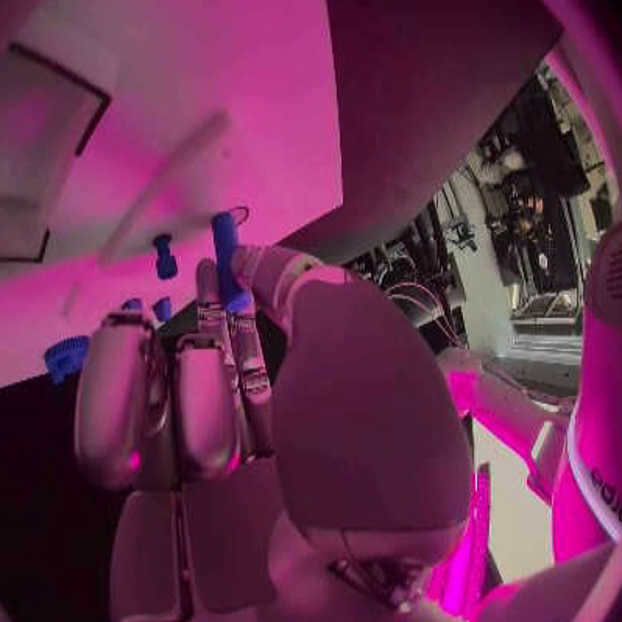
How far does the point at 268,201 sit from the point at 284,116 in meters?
0.066

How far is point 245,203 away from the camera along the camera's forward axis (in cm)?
13.6

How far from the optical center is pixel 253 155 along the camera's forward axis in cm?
10.3

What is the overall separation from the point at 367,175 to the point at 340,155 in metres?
0.059

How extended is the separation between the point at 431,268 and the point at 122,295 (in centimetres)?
64.3

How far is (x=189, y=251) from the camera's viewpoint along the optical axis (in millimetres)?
144

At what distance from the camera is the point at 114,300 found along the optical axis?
129 mm

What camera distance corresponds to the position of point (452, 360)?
0.406m

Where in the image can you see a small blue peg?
(226, 261)

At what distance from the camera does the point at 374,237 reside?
471 mm

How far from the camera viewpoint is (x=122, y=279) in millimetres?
116

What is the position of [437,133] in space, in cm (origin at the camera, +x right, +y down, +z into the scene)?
(12.3, -13.8, 15.8)

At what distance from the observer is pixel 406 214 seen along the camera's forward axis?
0.390 metres

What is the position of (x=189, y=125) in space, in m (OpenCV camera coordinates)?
(-0.048, -0.064, 0.066)

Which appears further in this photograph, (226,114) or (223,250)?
(223,250)

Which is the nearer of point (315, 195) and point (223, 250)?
point (223, 250)

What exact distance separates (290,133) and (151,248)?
0.104 metres

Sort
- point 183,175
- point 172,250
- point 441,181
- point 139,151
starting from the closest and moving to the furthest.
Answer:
point 139,151
point 183,175
point 172,250
point 441,181
